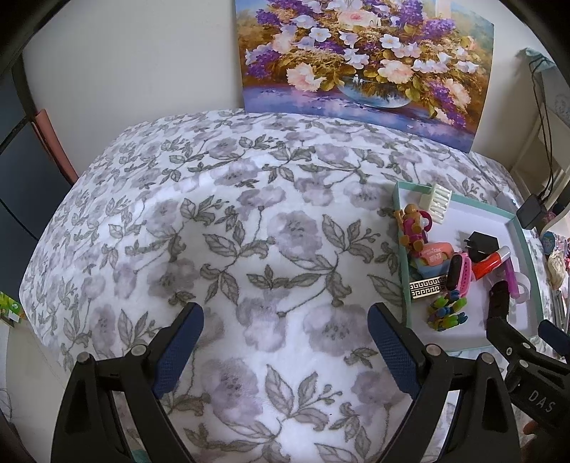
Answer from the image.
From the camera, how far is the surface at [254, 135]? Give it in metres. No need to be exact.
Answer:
That's 0.41 metres.
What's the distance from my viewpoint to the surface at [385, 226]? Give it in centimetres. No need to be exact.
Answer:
I'd say 27 centimetres.
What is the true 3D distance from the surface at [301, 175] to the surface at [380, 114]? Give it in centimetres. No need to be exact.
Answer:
Approximately 28 centimetres.
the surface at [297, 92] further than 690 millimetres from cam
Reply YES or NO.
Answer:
NO
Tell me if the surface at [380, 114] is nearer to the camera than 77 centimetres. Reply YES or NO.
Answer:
YES
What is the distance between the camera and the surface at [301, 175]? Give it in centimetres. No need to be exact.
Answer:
33 centimetres, roughly.
